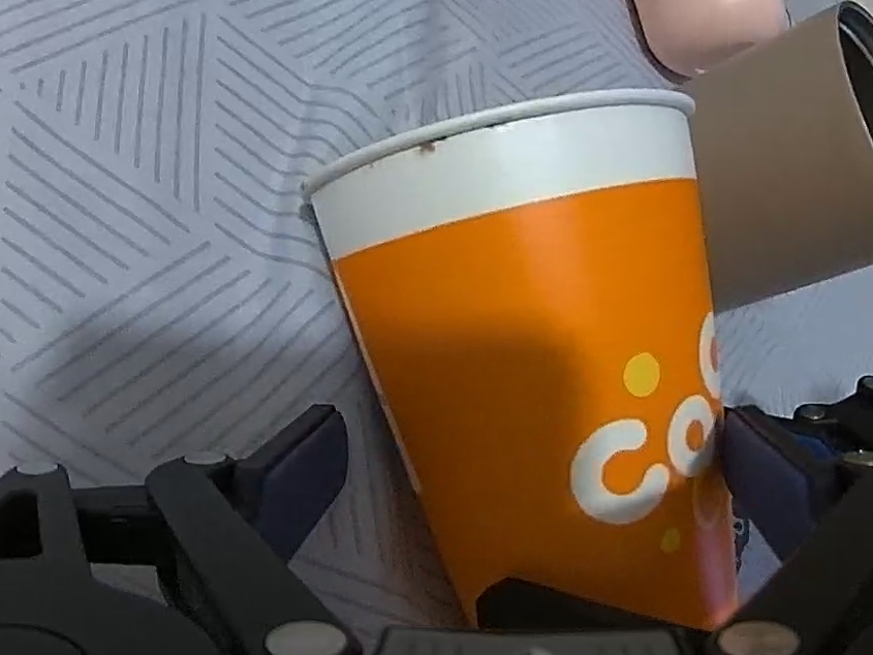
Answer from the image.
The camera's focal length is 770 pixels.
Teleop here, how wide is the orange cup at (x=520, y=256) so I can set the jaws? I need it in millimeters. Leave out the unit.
68
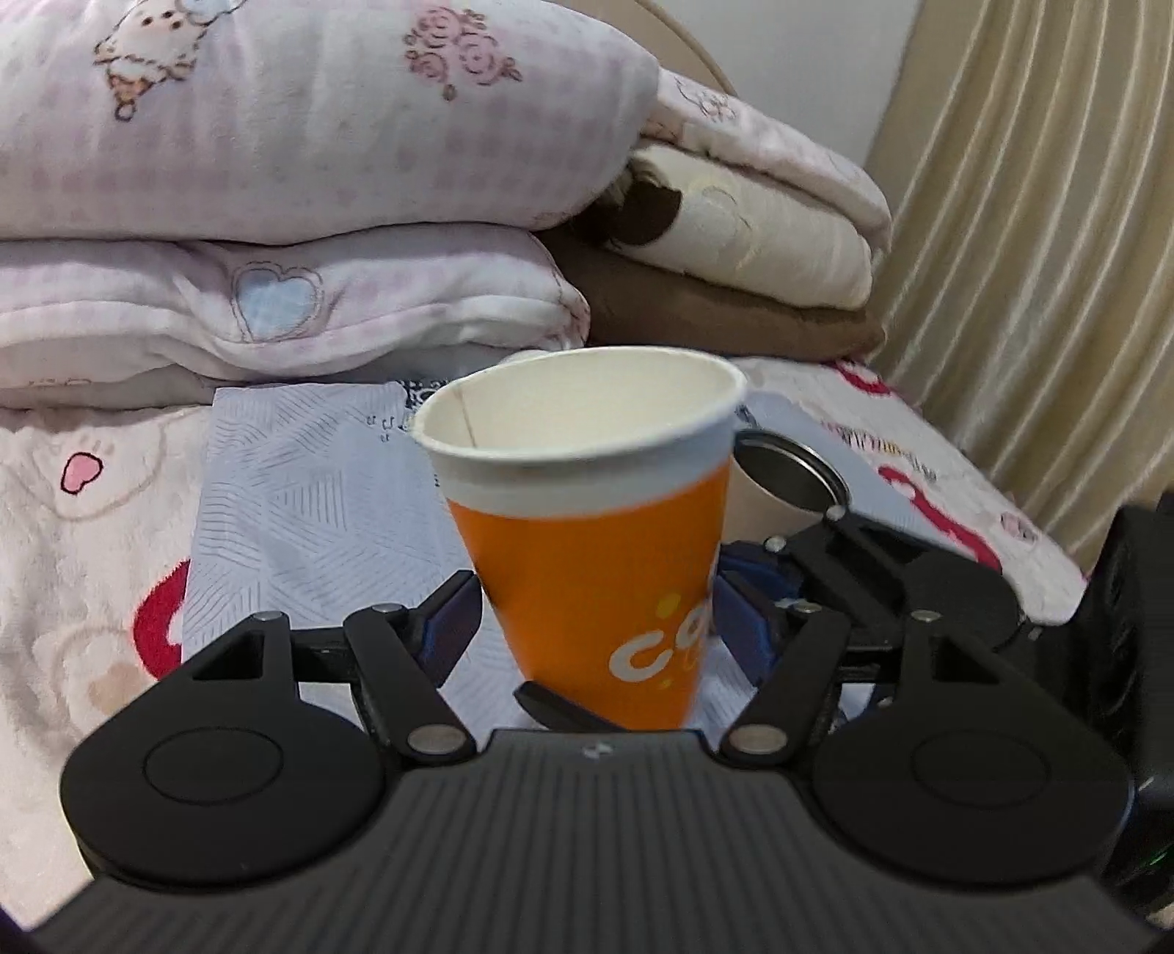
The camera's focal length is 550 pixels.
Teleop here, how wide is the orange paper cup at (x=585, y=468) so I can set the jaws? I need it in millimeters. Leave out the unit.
63
